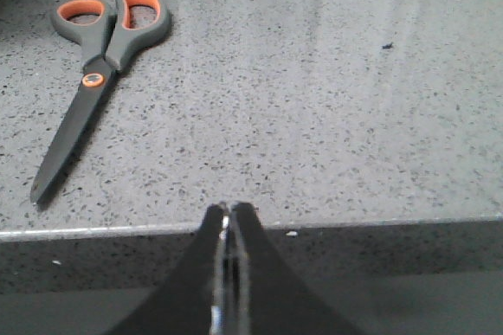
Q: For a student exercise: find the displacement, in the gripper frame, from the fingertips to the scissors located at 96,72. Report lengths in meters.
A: Left: 0.072 metres, up: 0.012 metres, forward: 0.133 metres.
